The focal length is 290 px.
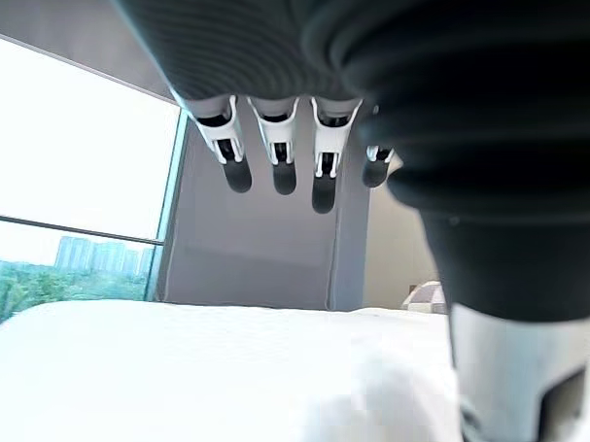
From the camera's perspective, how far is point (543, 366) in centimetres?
5.9

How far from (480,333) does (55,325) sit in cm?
24.7

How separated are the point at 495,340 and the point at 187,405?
0.410 feet

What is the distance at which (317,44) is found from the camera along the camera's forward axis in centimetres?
6.4

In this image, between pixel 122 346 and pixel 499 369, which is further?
pixel 122 346

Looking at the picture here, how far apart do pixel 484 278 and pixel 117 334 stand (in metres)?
0.218

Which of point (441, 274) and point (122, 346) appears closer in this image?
point (441, 274)

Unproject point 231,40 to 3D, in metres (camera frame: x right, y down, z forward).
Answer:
(-0.014, -0.041, 0.069)

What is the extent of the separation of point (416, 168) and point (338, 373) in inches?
5.66

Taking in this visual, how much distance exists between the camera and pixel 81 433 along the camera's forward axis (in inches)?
4.13

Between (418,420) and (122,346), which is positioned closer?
(418,420)

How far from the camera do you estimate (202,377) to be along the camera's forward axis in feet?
0.492

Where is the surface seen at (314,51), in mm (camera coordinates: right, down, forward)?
(4, -37, 65)

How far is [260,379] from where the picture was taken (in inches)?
6.02

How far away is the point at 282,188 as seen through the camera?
18.7cm

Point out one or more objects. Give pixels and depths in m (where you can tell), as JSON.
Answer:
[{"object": "white bedding", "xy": [173, 380], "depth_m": 0.145}, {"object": "bright window", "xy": [66, 185]}]

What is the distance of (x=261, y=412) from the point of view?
0.418 ft

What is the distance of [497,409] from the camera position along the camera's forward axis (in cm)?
6.4
